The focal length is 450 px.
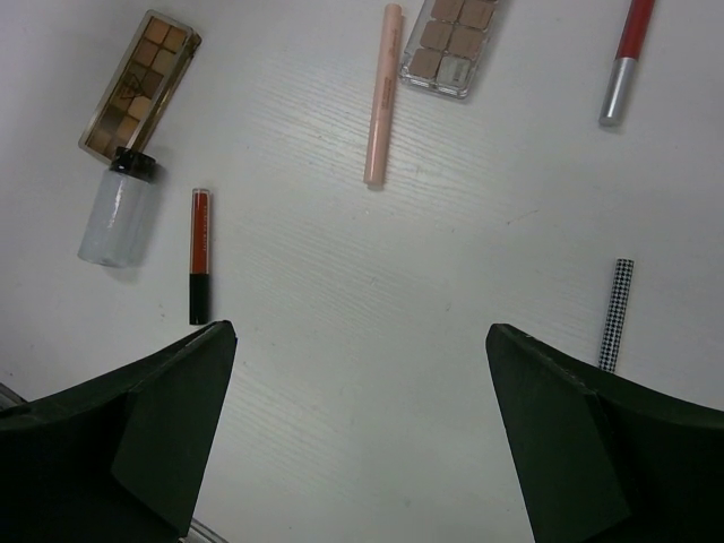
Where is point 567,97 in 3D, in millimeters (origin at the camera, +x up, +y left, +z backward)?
(112, -136, -288)

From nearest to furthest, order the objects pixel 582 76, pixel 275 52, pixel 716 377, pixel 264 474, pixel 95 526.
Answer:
pixel 95 526 → pixel 716 377 → pixel 582 76 → pixel 264 474 → pixel 275 52

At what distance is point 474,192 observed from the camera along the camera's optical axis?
0.973 feet

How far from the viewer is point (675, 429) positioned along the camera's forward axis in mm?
60

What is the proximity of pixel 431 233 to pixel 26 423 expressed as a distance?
26.0 cm

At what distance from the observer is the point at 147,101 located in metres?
0.362

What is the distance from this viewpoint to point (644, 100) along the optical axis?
0.907 feet

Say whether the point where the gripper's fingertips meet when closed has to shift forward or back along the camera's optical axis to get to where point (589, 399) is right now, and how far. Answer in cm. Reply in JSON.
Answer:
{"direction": "back", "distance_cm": 6.7}

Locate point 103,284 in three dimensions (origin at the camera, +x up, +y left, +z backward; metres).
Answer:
(-0.012, 0.208, -0.361)

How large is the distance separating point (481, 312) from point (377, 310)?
0.069m

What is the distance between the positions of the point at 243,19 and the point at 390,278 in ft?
0.785

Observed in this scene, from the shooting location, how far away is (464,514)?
28.0 cm

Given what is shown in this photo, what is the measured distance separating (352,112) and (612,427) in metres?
0.289

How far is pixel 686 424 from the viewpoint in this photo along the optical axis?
0.063 metres

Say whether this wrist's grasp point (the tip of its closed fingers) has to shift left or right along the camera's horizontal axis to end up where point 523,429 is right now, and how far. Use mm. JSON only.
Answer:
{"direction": "right", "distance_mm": 43}

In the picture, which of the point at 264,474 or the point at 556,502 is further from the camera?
the point at 264,474

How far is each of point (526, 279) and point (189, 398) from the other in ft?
0.753

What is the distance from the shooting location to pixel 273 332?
1.057 ft

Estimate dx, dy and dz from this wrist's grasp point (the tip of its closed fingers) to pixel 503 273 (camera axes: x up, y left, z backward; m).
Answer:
(0.019, -0.094, -0.139)

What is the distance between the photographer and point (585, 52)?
287 millimetres

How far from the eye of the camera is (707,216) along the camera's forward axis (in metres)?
0.263

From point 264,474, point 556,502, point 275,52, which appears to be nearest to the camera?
point 556,502

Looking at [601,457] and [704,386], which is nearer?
[601,457]

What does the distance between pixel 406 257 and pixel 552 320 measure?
0.101 m

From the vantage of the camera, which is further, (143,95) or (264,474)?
(143,95)

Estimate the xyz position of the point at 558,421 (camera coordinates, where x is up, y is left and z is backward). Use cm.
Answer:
(-3.3, -4.3, -9.5)

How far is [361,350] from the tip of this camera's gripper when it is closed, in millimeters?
160
